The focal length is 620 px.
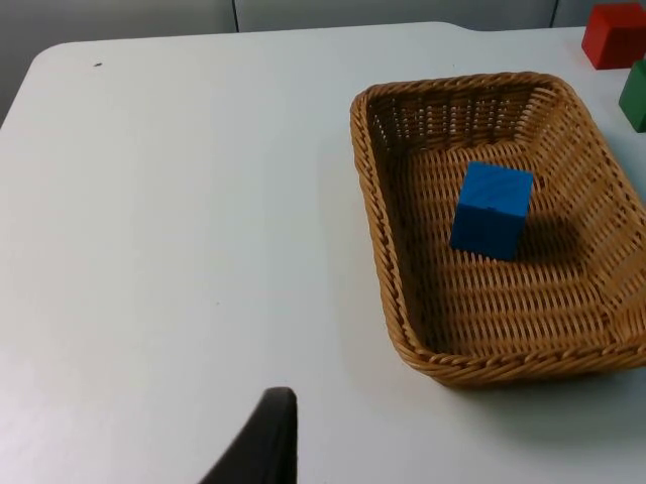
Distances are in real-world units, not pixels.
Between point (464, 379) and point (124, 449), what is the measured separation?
9.00 inches

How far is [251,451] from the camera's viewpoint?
0.276ft

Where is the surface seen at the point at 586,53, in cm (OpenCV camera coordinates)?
(28.9, -22.1, 69.5)

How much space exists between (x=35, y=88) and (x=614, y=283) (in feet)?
2.039

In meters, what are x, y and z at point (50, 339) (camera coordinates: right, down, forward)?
(-0.210, 0.066, 0.476)

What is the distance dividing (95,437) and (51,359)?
7.8 centimetres

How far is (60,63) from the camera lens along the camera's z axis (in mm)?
730

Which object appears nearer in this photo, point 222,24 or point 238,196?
point 238,196

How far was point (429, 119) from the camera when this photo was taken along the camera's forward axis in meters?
0.576

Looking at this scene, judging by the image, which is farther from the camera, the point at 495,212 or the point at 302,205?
the point at 302,205

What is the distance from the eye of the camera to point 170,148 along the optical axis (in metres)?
0.620

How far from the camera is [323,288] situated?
1.635 feet

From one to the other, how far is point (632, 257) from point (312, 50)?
439mm

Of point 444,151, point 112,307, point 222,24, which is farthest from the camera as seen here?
point 222,24

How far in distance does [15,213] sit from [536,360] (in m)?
0.462

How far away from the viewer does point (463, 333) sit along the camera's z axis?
456mm

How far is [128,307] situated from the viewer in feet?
1.620

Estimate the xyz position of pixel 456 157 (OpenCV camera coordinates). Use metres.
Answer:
(0.122, -0.089, 0.583)

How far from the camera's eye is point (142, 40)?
756 millimetres

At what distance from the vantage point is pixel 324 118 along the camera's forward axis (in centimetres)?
64.4

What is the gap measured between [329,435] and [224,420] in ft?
0.240

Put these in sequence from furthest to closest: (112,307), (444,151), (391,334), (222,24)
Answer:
(222,24)
(444,151)
(112,307)
(391,334)
